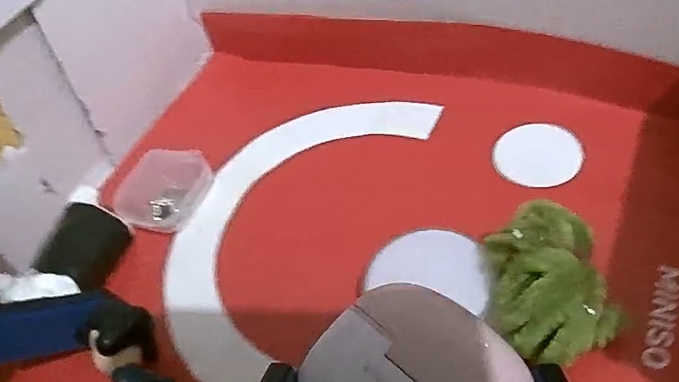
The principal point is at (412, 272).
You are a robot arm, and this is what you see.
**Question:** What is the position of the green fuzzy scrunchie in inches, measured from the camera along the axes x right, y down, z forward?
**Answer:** (1.3, 0.6, 4.7)

